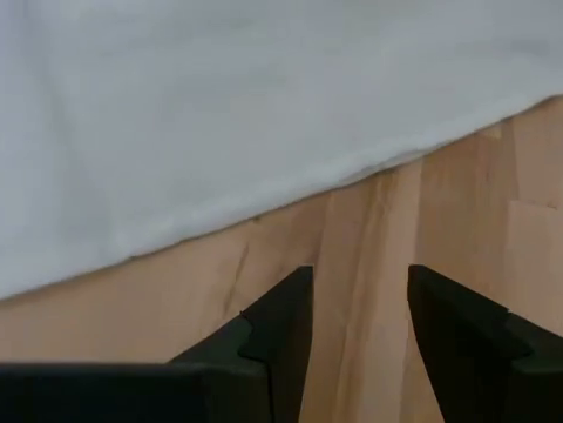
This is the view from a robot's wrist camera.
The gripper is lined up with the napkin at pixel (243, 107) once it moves 0.052 meters left and 0.041 meters up.
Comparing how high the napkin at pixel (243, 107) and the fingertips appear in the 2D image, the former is higher.
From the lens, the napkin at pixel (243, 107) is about 0.189 meters away.
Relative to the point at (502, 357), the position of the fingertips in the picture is higher.
